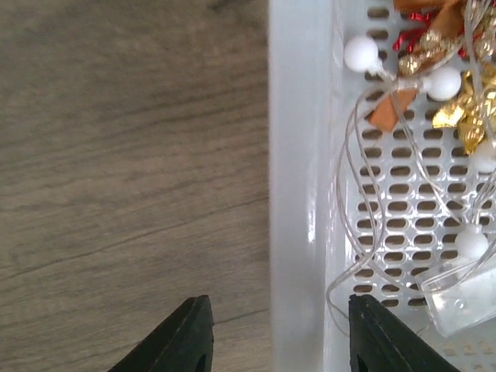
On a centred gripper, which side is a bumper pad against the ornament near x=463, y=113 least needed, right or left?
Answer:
Left
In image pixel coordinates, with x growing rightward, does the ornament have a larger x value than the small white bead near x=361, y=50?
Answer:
Yes
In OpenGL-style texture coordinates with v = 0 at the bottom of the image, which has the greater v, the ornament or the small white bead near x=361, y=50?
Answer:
The small white bead
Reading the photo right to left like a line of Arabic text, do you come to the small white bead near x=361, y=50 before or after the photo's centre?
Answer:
Before
